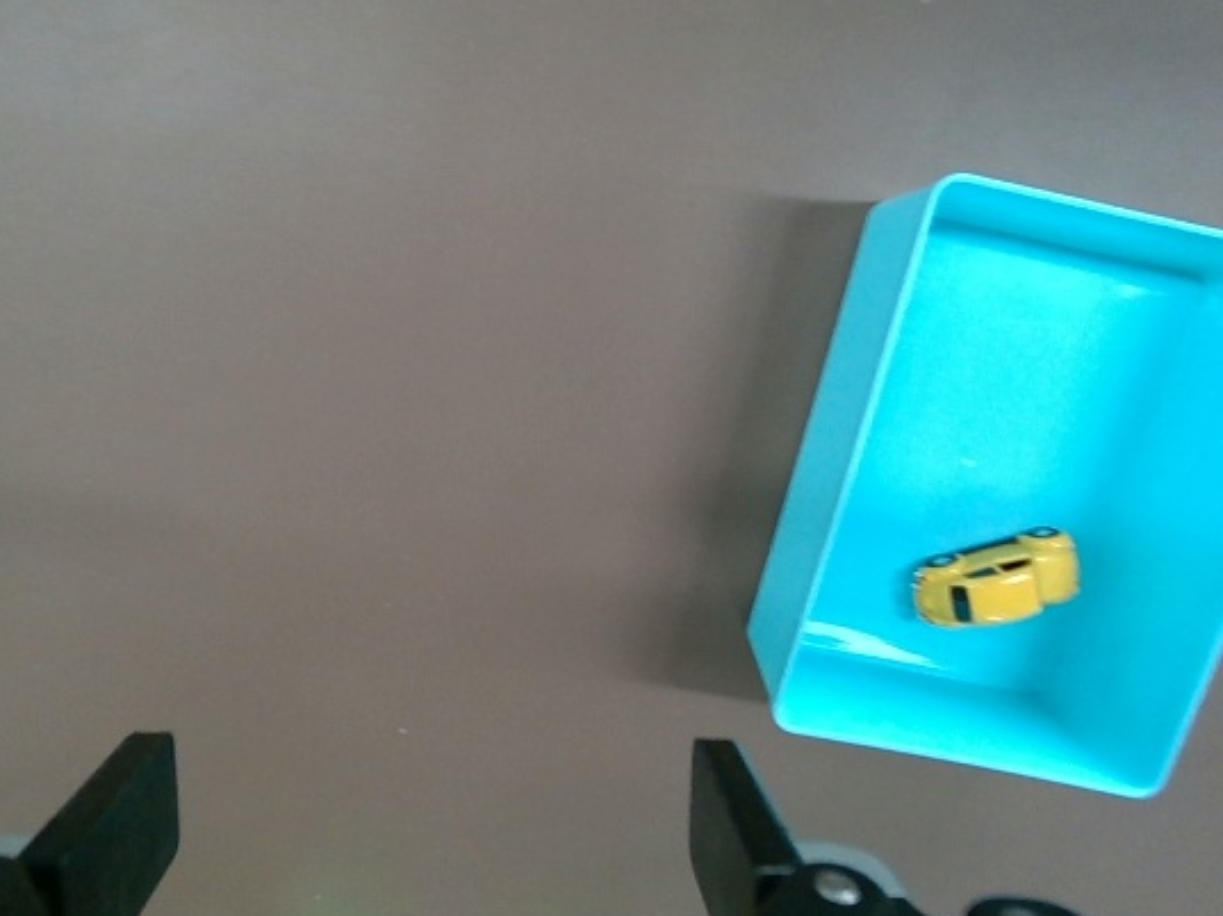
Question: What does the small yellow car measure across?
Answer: 2 in

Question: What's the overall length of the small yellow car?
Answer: 4 in

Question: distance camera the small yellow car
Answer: 22 in

